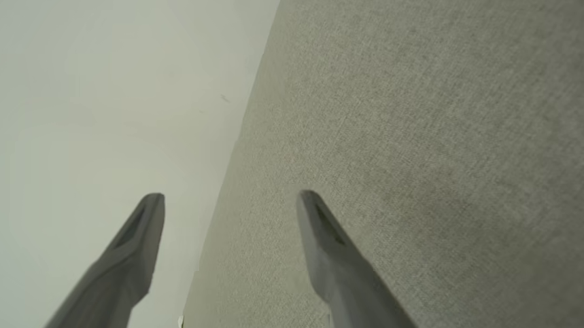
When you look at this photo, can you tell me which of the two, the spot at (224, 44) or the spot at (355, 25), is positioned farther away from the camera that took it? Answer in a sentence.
Checking the spot at (224, 44) against the spot at (355, 25), the farther from the camera turns out to be the spot at (224, 44).
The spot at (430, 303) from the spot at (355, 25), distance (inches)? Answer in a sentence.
As the crow flies, the spot at (430, 303) to the spot at (355, 25) is 6.6 inches.
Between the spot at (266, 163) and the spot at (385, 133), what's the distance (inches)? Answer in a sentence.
From the spot at (266, 163) to the spot at (385, 133) it is 5.8 inches.
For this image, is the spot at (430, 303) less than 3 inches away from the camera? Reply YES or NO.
NO
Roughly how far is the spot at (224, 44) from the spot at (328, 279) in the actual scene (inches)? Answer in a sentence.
Going straight from the spot at (224, 44) to the spot at (328, 279) covers 21.8 inches.
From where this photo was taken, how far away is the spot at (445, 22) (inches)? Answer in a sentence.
The spot at (445, 22) appears at a camera distance of 6.4 inches.
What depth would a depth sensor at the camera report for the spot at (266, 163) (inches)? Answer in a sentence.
Measured from the camera, the spot at (266, 163) is 12.3 inches away.
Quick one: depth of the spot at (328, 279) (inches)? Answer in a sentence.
The spot at (328, 279) lies at roughly 3.3 inches from the camera.
